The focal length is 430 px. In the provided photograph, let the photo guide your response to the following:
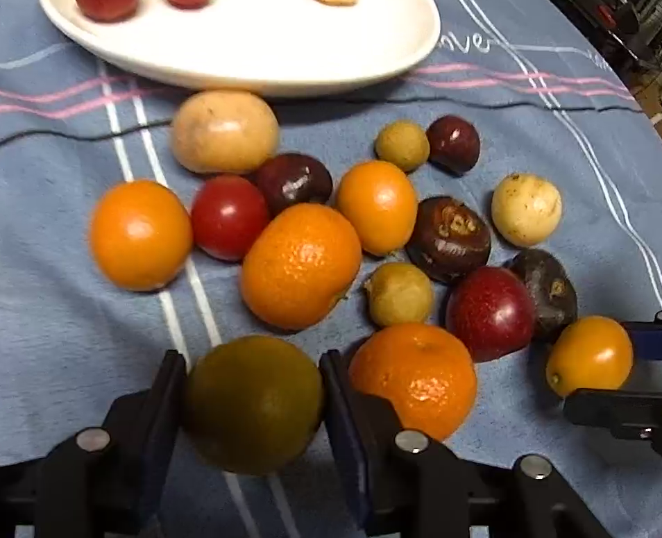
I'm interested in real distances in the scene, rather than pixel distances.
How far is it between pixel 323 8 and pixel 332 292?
0.209 meters

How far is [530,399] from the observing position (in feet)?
0.590

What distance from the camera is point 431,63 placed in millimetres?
261

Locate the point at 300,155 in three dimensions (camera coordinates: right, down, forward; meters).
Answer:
(-0.012, -0.046, 0.171)

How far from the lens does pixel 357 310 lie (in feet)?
0.569

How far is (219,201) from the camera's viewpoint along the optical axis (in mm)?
144

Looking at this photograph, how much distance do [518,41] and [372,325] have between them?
307 mm

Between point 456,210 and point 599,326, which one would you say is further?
point 456,210

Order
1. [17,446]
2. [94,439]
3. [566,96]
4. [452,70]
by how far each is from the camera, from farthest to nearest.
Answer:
[566,96] > [452,70] > [17,446] > [94,439]

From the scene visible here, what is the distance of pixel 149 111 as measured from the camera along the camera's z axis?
0.582 feet

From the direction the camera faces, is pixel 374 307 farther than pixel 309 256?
Yes

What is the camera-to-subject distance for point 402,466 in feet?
0.251

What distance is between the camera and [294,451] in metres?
0.101

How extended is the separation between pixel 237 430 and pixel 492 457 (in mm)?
122

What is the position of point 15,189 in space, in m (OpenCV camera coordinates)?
(-0.131, -0.033, 0.141)

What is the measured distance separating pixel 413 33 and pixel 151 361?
0.769 feet

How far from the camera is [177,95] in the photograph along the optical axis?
18.3cm

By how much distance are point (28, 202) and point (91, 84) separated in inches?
2.83

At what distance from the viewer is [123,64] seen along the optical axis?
6.16 inches

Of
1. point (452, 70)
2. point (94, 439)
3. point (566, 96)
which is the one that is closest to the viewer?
point (94, 439)

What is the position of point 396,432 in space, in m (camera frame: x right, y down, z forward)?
(0.015, 0.035, 0.087)

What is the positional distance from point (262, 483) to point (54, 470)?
86 millimetres

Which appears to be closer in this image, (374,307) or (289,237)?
(289,237)
